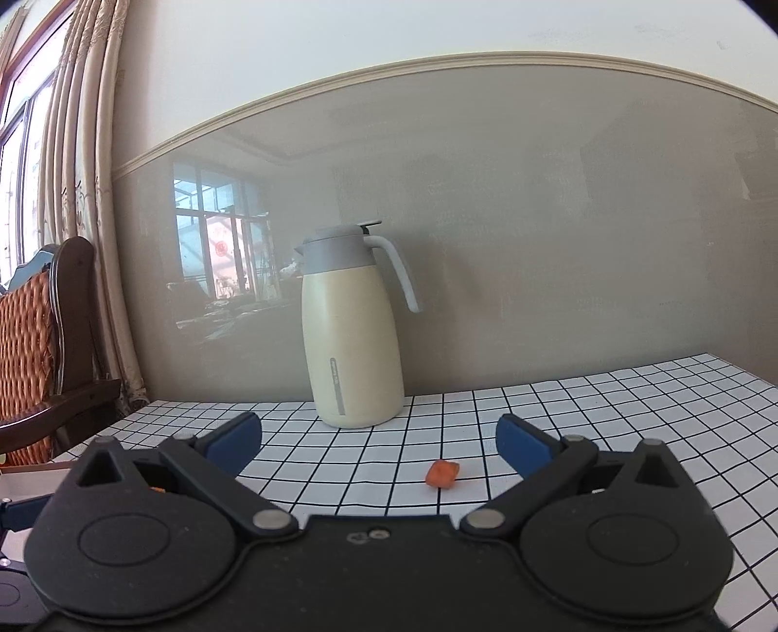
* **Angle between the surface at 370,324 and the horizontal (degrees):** 84 deg
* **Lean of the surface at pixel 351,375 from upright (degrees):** 5 deg
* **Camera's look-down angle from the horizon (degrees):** 9 deg
